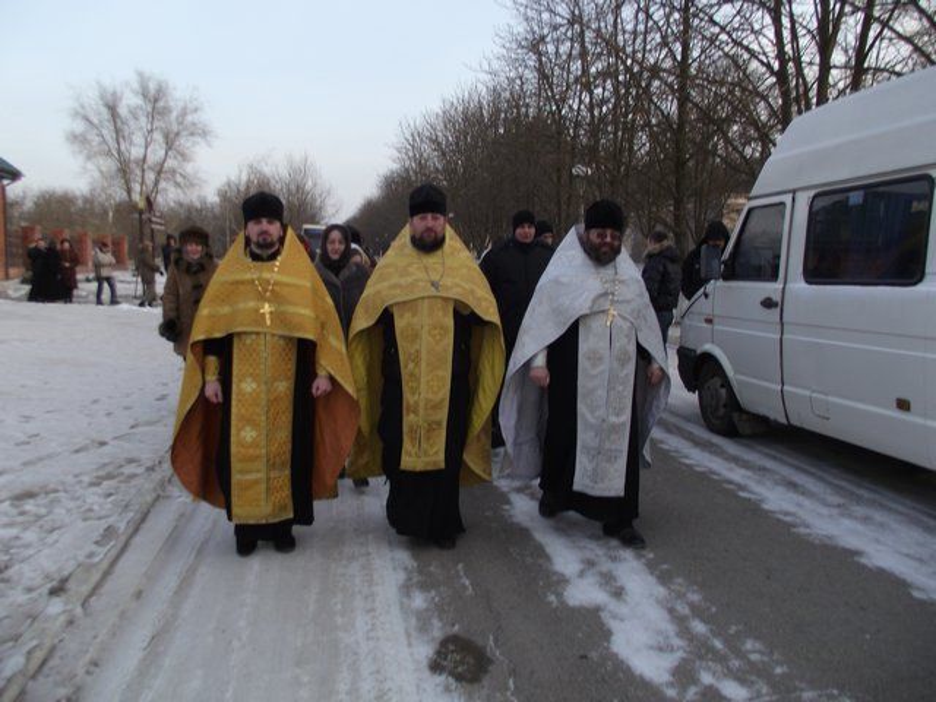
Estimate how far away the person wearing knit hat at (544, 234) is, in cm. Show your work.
Opposite edges: (546, 220), (544, 247)
Physical size ≈ 29.4 cm
Size in pixels = √((546 − 544)² + (247 − 220)²) = 27 px
Focal length ≈ 760 px
Distance = focal length × physical size ÷ size in pixels = 760 × 29.4 ÷ 27 = 827.6 cm
